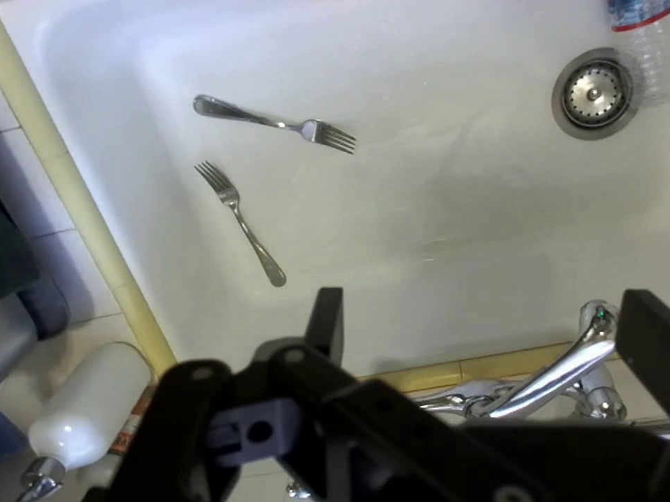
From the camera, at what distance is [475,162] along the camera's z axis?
0.666 meters

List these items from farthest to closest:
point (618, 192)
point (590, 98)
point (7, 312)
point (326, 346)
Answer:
point (618, 192), point (590, 98), point (7, 312), point (326, 346)

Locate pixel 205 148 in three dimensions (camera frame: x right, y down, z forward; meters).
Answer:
(-0.169, -0.136, 0.696)

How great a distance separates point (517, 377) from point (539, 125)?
317mm

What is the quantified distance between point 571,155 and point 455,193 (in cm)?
15.7

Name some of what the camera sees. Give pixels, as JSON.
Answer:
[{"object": "spout", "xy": [555, 373]}]

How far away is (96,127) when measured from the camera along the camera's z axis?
57.8 centimetres

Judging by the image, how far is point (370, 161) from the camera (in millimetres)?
681

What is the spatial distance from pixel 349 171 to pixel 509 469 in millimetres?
634

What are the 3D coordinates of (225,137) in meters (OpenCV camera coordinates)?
(-0.141, -0.149, 0.687)

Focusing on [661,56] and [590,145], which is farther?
[590,145]

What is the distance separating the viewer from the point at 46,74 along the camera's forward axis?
522 mm

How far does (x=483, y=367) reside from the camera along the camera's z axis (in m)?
0.602

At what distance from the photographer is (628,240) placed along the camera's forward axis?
66.8cm

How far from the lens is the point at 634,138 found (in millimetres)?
625

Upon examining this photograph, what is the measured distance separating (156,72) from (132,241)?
0.213 meters

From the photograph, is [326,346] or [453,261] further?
[453,261]

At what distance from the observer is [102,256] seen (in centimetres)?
59.3
